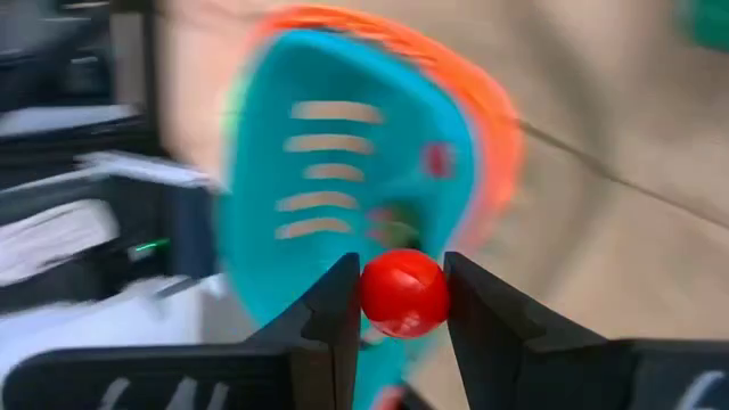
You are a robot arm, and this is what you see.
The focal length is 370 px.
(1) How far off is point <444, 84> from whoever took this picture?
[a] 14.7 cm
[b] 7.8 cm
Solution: [a]
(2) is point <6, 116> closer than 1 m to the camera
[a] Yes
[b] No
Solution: [a]
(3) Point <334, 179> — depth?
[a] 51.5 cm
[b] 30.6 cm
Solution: [b]
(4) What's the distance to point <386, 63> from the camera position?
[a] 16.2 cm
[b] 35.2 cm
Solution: [a]
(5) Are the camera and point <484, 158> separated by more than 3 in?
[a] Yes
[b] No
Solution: [a]
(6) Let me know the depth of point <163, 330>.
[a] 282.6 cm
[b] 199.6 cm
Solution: [a]
